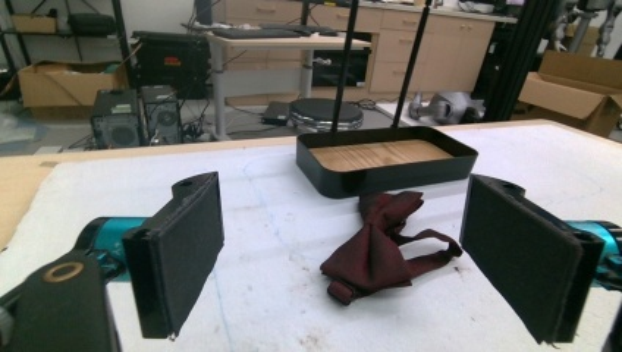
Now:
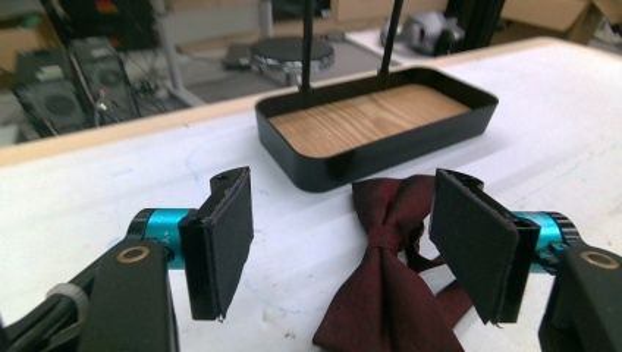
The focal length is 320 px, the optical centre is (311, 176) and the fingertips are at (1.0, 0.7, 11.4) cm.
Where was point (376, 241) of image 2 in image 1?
[368, 221]
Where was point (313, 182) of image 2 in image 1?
[331, 190]
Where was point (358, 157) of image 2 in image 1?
[365, 177]
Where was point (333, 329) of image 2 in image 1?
[333, 262]
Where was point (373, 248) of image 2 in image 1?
[366, 224]
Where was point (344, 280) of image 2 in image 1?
[344, 242]
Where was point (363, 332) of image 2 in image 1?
[352, 264]
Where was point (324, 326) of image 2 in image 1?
[328, 261]
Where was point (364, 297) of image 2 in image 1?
[356, 248]
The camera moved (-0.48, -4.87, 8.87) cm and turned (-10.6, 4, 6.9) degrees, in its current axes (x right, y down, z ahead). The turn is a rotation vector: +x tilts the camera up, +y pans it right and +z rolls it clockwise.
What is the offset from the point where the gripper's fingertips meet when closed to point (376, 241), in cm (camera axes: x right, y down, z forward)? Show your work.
In image 1: (368, 221)
Lens distortion: small
Without the rotation = (368, 221) rotated by (10.6, -4, -6.9) degrees = (346, 156)
Shift in y = 156 − 241 = -85 px
Pixels from centre = 156 − 176 = -20 px
Depth = (focal length × move down − pixels from centre × move ahead) / shift = (320 × (-4.87) − (-20) × 8.87) / (-85) = (-1558.4 − (-177.4)) / (-85) = -1381 / (-85) = 16.2 cm
Right of the camera = (x − centre x) × depth / focal length = (376 − 311) × 16.2 / 320 = 3.3 cm
Down from the camera = (y − centre y) × depth / focal length = (241 − 176) × 16.2 / 320 = 3.3 cm
From the fingertips = (right, down, depth) − fingertips = (3.3, 3.3, 16.2) − (1.0, 0.7, 11.4) = (2.3, 2.6, 4.8) cm
Between the fingers? no
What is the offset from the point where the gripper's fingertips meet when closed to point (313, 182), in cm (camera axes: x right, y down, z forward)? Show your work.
In image 1: (331, 190)
Lens distortion: small
Without the rotation = (331, 190) rotated by (10.6, -4, -6.9) degrees = (307, 129)
Shift in y = 129 − 182 = -53 px
Pixels from centre = 129 − 176 = -47 px
Depth = (focal length × move down − pixels from centre × move ahead) / shift = (320 × (-4.87) − (-47) × 8.87) / (-53) = (-1558.4 − (-416.89)) / (-53) = -1141.51 / (-53) = 21.5 cm
Right of the camera = (x − centre x) × depth / focal length = (313 − 311) × 21.5 / 320 = 0.1 cm
Down from the camera = (y − centre y) × depth / focal length = (182 − 176) × 21.5 / 320 = 0.4 cm
From the fingertips = (right, down, depth) − fingertips = (0.1, 0.4, 21.5) − (1.0, 0.7, 11.4) = (-0.9, -0.3, 10.1) cm
Between the fingers? no
